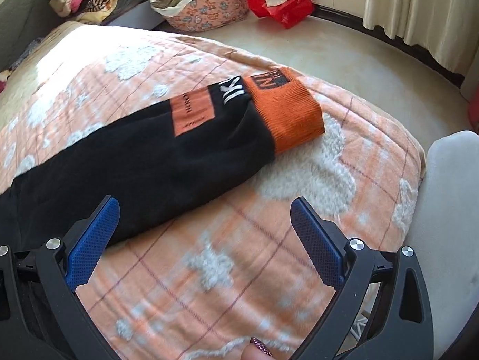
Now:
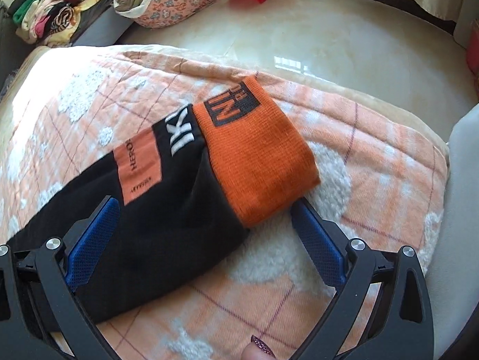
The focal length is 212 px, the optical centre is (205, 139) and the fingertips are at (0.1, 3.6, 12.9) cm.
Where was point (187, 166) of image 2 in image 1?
[236, 109]
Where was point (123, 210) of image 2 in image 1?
[174, 139]
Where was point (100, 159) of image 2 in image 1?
[153, 104]
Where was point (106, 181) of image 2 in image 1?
[157, 120]
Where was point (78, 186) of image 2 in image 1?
[127, 123]
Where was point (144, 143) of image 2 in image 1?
[198, 96]
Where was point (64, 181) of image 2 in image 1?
[108, 121]
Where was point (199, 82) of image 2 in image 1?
[244, 66]
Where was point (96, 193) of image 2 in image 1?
[145, 128]
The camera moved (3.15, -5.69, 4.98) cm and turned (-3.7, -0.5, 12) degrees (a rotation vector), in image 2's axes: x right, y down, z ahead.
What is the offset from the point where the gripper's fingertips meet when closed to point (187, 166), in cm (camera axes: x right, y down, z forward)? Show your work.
In image 1: (236, 109)
Lens distortion: small
Without the rotation = (236, 109) rotated by (3.7, 0.5, -12) degrees = (230, 89)
Shift in y = 89 - 166 = -77 px
Pixels from centre = 89 - 139 = -50 px
Depth = (focal length * move down - pixels from centre * move ahead) / shift = (212 * (-5.69) - (-50) * 4.98) / (-77) = (-1206.28 - (-249)) / (-77) = -957.28 / (-77) = 12.4 cm
Right of the camera = (x - centre x) * depth / focal length = (187 - 205) * 12.4 / 212 = -1.1 cm
Down from the camera = (y - centre y) * depth / focal length = (166 - 139) * 12.4 / 212 = 1.6 cm
From the fingertips = (right, down, depth) - fingertips = (-1.1, 1.6, 12.4) - (0.1, 3.6, 12.9) = (-1.2, -2.0, -0.5) cm
Would the fingertips close on that exact spot? no
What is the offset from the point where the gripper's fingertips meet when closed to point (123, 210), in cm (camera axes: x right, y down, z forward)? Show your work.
In image 1: (174, 139)
Lens distortion: too large to triangulate
Depth: about 13.8 cm
Right of the camera: about -5.8 cm
Down from the camera: about 5.0 cm
From the fingertips = (right, down, depth) - fingertips = (-5.8, 5.0, 13.8) - (0.1, 3.6, 12.9) = (-5.9, 1.4, 0.9) cm
Would the fingertips close on that exact spot? no
